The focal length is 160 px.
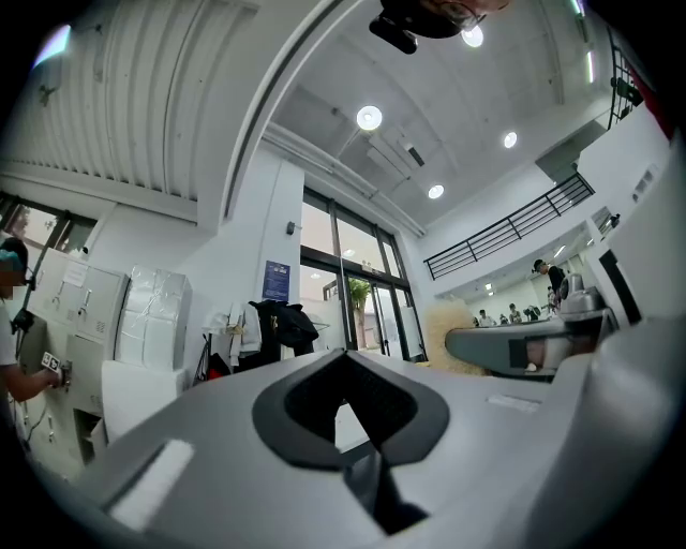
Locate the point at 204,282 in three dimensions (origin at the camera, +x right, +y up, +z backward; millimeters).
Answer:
(-1309, -111, -1268)

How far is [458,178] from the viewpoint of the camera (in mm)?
4404

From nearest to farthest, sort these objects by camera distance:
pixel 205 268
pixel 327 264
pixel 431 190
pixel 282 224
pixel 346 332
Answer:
pixel 205 268 < pixel 282 224 < pixel 346 332 < pixel 327 264 < pixel 431 190

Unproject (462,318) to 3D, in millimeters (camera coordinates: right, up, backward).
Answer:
(115, -46, -130)

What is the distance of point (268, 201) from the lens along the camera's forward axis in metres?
2.214

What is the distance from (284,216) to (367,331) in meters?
2.493

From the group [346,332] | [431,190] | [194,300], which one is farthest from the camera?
[431,190]

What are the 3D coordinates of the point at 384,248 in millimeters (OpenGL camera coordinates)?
(1301, 695, -4796)

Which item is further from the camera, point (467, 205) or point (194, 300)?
point (467, 205)

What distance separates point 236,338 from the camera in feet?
3.357

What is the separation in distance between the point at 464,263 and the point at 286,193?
5684 millimetres

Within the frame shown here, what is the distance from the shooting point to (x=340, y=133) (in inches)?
126.30

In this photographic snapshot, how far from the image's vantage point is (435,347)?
0.459 feet

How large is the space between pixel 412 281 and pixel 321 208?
3.410 meters

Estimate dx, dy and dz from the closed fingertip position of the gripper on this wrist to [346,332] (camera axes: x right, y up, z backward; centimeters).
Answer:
(7.7, -95.7, -241.8)

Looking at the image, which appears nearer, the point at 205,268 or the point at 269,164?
the point at 205,268

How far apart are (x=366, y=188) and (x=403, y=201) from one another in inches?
70.01

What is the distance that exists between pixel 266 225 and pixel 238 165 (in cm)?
91.1

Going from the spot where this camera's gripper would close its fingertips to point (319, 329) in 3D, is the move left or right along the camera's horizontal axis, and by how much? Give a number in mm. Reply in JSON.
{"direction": "left", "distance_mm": 220}

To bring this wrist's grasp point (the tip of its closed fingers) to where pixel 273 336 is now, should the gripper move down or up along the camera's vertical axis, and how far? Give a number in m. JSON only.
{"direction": "down", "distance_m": 0.454}

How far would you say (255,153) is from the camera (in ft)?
8.036

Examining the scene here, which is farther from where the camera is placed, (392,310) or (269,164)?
(392,310)

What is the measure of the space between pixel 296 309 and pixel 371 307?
2173 millimetres

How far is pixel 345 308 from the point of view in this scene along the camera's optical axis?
271.1 centimetres

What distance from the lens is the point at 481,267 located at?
4.264 m

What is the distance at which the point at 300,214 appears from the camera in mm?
2531

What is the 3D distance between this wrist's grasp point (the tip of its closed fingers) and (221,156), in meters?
1.454
